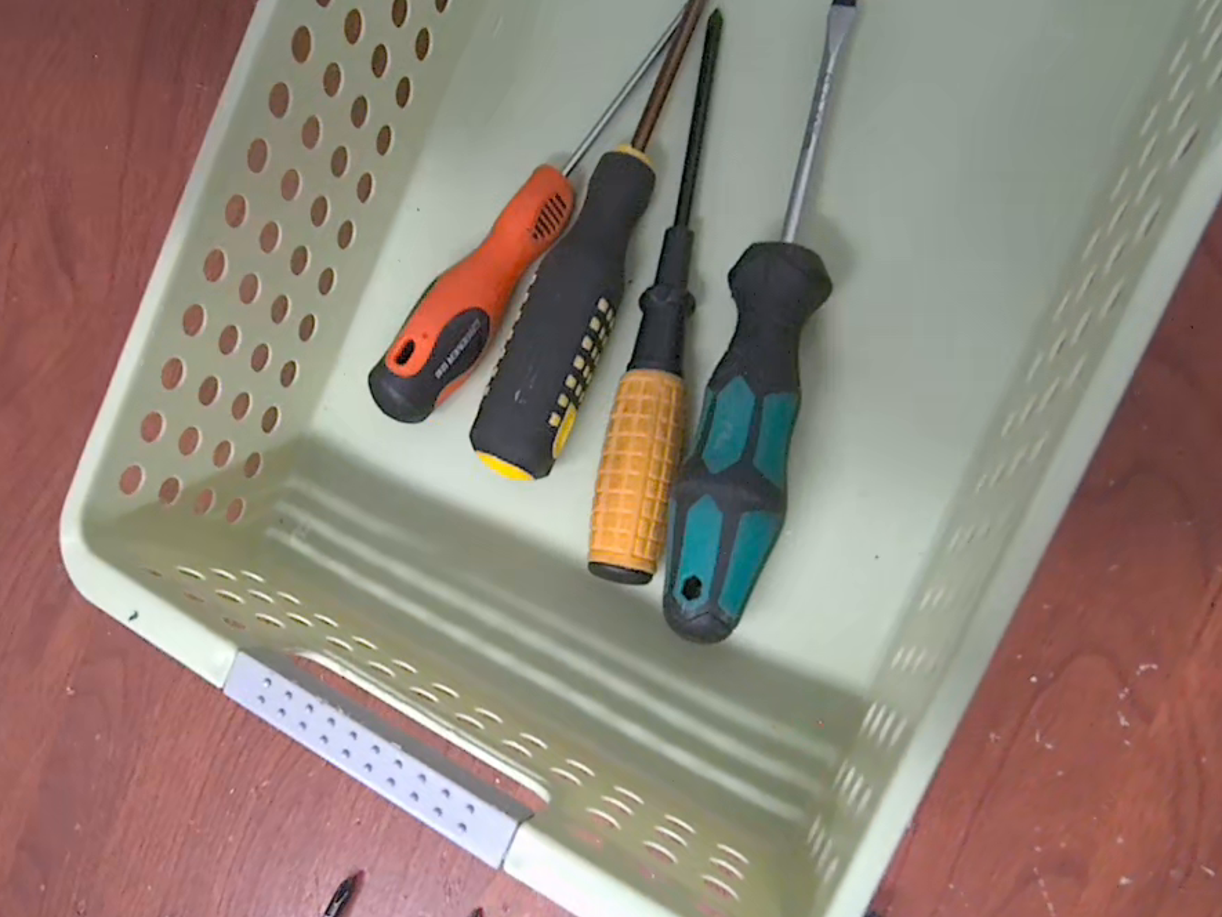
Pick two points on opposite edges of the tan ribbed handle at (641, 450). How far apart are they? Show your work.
Real size ~ 5.6 cm
Opposite edges: (615, 581), (658, 371)
Apparent size = sqrt((658 - 615)**2 + (581 - 371)**2) = 214 px
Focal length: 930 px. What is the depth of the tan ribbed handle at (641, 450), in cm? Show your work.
Depth = focal length * real size / apparent size = 930 * 5.6 / 214 = 24.3 cm
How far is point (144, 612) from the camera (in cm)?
23.5
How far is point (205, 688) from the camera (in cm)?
32.2
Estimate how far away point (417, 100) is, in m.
0.299
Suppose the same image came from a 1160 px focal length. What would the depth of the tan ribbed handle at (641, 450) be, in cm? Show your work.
Depth = focal length * real size / apparent size = 1160 * 5.6 / 214 = 30.4 cm
